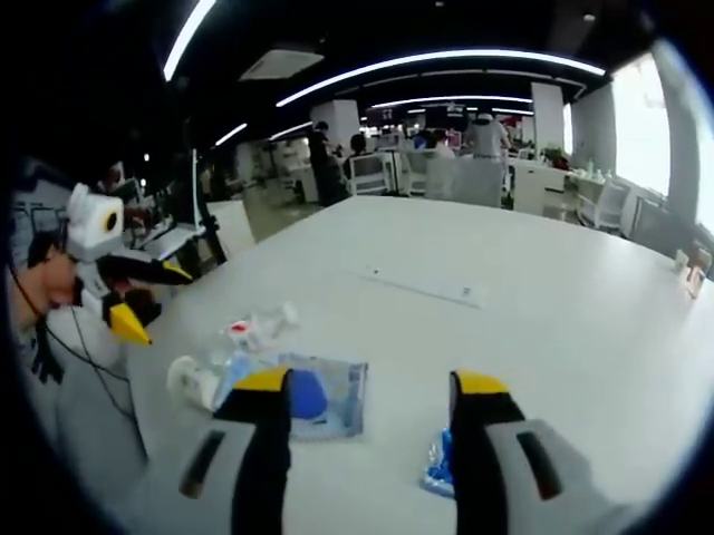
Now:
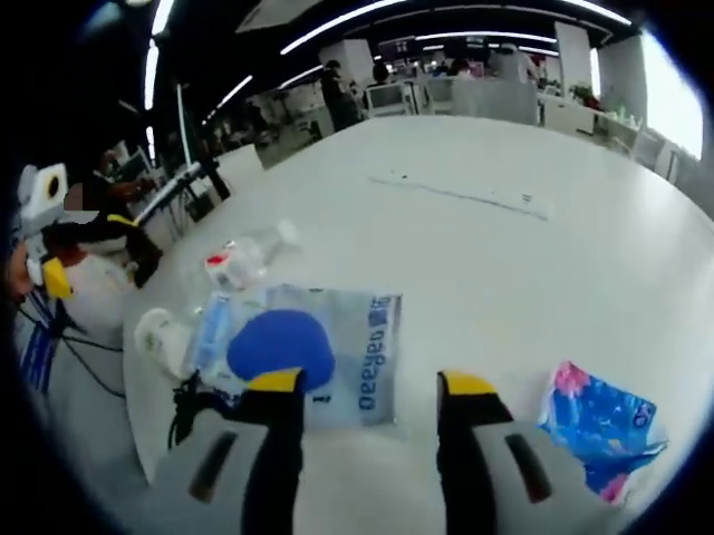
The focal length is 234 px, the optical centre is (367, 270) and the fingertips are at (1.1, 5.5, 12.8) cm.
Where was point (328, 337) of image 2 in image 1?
[323, 387]
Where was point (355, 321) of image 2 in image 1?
[340, 378]
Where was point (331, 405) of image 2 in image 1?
[326, 426]
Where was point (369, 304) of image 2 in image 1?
[349, 368]
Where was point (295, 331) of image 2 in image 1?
[300, 382]
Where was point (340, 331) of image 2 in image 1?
[331, 384]
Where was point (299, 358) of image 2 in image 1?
[302, 399]
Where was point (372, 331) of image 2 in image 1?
[351, 384]
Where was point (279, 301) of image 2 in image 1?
[287, 363]
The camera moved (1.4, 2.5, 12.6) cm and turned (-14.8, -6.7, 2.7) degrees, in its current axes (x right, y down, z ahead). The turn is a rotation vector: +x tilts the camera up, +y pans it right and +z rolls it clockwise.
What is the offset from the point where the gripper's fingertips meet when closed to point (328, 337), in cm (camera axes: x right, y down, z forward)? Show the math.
Same point in image 1: (323, 387)
Lens distortion: too large to triangulate
Estimated depth ≈ 18.0 cm
Right of the camera ≈ -3.1 cm
Down from the camera ≈ 5.3 cm
From the fingertips = (right, down, depth) − fingertips = (-3.1, 5.3, 18.0) − (1.1, 5.5, 12.8) = (-4.2, -0.2, 5.2) cm
Between the fingers? no
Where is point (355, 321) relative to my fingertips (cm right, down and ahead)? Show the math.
Same point in image 1: (340, 378)
Lens distortion: too large to triangulate
Estimated depth ≈ 18.1 cm
Right of the camera = (x − centre x) × depth ÷ focal length = (355 − 367) × 18.1 ÷ 234 = -0.9 cm
Down from the camera = (y − centre y) × depth ÷ focal length = (321 − 270) × 18.1 ÷ 234 = 3.9 cm
From the fingertips = (right, down, depth) − fingertips = (-0.9, 3.9, 18.1) − (1.1, 5.5, 12.8) = (-2.0, -1.6, 5.3) cm
Between the fingers? no
